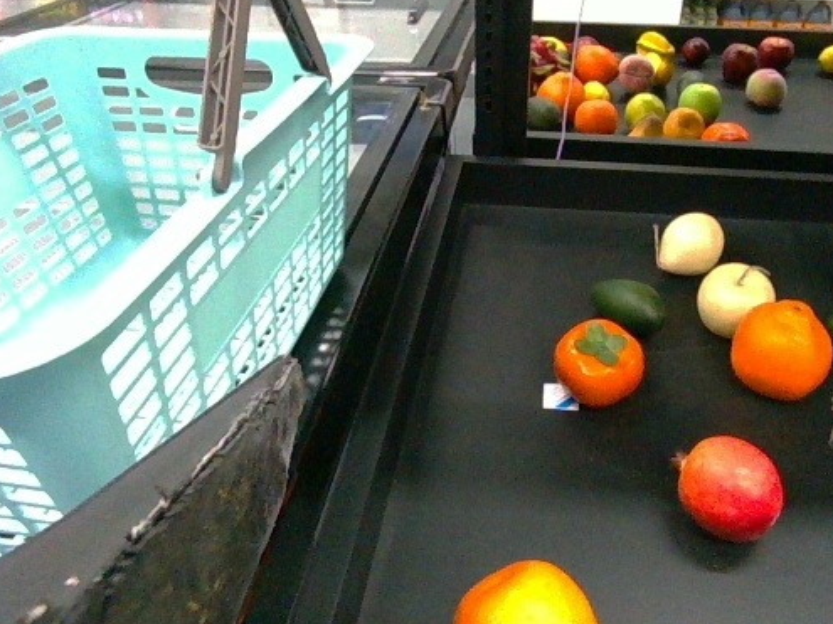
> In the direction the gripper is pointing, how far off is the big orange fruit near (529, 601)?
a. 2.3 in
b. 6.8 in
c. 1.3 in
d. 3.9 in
b. 6.8 in
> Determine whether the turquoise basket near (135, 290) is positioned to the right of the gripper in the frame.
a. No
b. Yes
a. No
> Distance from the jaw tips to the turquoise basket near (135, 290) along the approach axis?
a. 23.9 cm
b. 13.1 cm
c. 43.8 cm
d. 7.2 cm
b. 13.1 cm
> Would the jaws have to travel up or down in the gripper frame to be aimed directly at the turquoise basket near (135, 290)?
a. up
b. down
b. down
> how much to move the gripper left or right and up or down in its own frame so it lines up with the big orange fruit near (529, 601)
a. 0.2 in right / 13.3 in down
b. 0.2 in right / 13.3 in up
a. 0.2 in right / 13.3 in down
